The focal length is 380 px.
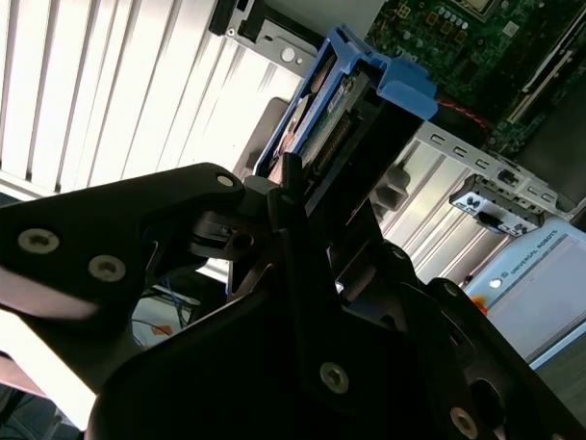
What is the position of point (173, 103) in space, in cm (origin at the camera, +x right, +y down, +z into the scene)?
(-14.5, -14.1, 46.1)

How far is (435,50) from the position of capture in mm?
398

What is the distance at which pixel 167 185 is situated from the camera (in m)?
0.097

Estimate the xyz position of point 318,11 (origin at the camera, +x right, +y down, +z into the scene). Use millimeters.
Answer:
(18, -146, 265)

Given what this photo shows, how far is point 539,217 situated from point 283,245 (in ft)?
1.235

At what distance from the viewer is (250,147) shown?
0.481m

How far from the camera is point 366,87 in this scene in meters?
0.126

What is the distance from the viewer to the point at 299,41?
263mm

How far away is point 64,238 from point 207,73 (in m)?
0.412

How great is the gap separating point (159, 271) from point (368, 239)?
0.225ft

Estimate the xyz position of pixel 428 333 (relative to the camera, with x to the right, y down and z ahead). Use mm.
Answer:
(31, 26, 88)

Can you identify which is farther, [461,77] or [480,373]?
[461,77]

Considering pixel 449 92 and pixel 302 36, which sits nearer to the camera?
pixel 302 36

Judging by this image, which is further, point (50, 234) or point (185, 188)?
point (185, 188)

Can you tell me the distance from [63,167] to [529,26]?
1.889 feet

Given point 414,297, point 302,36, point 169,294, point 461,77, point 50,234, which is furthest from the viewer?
point 169,294

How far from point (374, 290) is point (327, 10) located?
0.225 m

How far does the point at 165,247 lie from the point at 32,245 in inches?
1.37

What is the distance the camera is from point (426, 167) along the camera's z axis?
48.9 cm

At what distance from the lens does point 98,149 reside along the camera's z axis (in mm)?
496

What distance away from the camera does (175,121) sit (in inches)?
18.59

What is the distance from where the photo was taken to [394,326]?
9.3 centimetres

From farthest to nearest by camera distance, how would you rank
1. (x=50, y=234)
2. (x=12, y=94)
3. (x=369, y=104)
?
(x=12, y=94), (x=369, y=104), (x=50, y=234)
